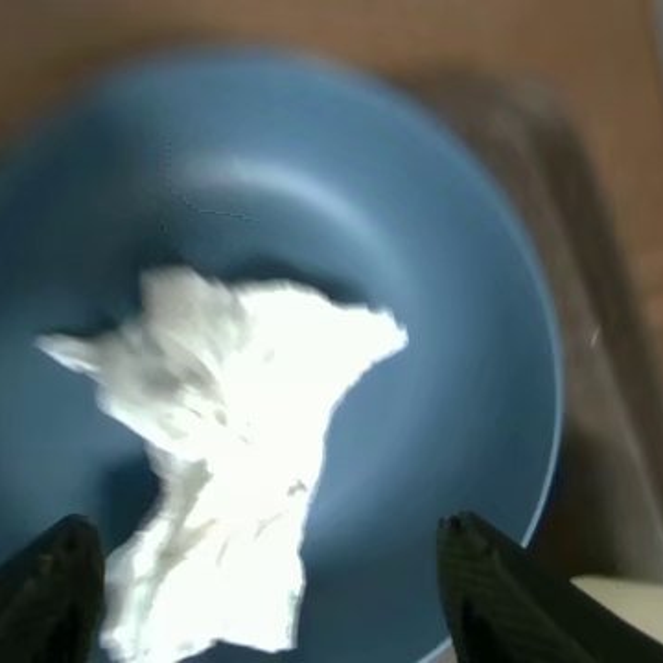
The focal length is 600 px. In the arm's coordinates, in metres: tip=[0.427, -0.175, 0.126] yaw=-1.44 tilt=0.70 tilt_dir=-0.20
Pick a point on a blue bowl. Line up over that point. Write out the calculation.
Blue bowl: pixel (245, 164)
Where the gripper would land: (179, 499)
Gap right in the picture ~ 0.020 m
Gap up in the picture ~ 0.117 m
Picture right, in the arm's axes = (cos(yaw), sin(yaw)) = (cos(-1.44), sin(-1.44)) = (0.130, -0.991)
Picture up, in the arm's axes = (-sin(yaw), cos(yaw)) = (0.991, 0.130)
Move = gap right * picture right + gap up * picture up = 0.020 * (0.130, -0.991) + 0.117 * (0.991, 0.130) = (0.119, -0.005) m
Goal = tip + move = (0.427, -0.175) + (0.119, -0.005) = (0.546, -0.180) m
Distance to move = sqrt(0.119**2 + (-0.005)**2) = 0.119 m
Lined up to begin with (within 0.02 m)? 0.119 >= 0.02, so no
